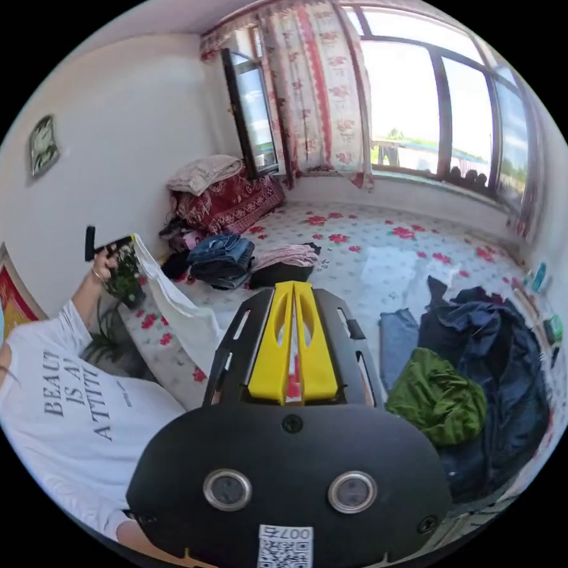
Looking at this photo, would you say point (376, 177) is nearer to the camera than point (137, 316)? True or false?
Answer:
False.
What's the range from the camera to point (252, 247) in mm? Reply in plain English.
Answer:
Point (252, 247) sits about 1141 mm away.
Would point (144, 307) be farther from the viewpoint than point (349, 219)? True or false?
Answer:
False.
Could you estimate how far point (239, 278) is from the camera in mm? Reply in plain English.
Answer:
The depth is 1077 mm.
